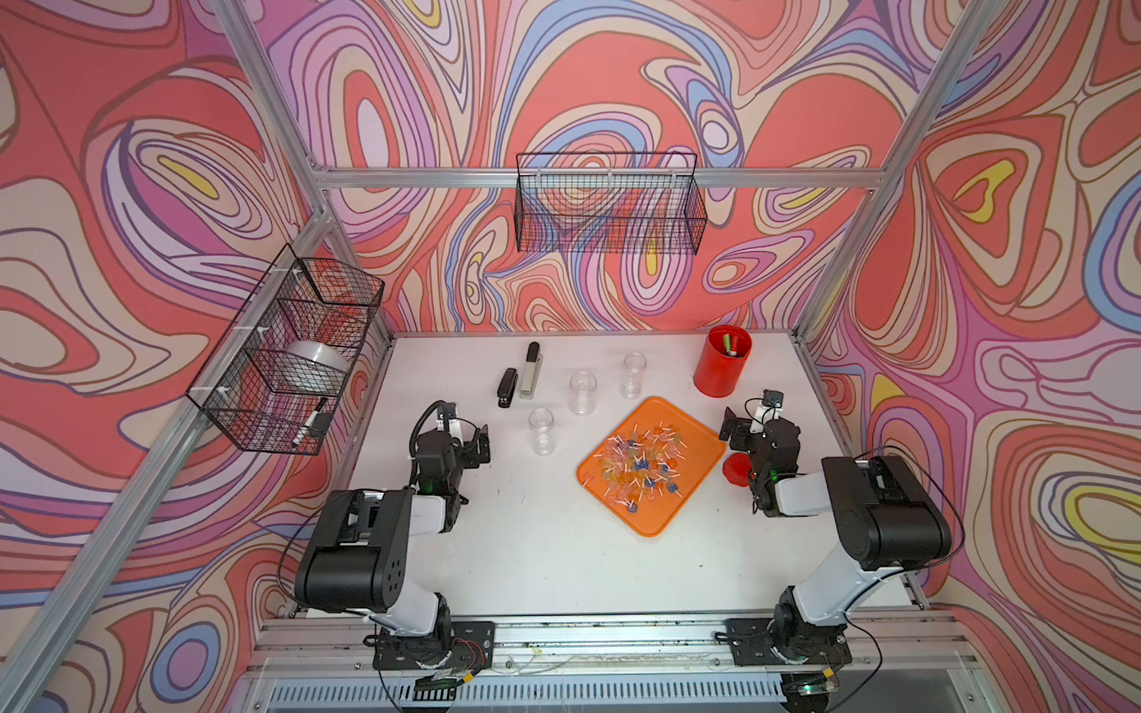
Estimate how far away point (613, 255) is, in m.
1.095
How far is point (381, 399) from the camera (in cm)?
109.5
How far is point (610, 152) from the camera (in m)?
0.903
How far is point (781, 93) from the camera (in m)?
0.820
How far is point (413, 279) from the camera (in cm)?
112.4
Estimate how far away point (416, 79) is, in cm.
79.6
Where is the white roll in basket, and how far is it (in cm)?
(303, 365), 71.1 cm
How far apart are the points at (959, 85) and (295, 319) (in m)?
1.249
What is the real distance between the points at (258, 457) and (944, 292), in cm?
126.3
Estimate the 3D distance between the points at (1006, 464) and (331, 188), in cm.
131.2
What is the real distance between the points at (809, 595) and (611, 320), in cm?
80.8
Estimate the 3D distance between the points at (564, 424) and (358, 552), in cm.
64.1
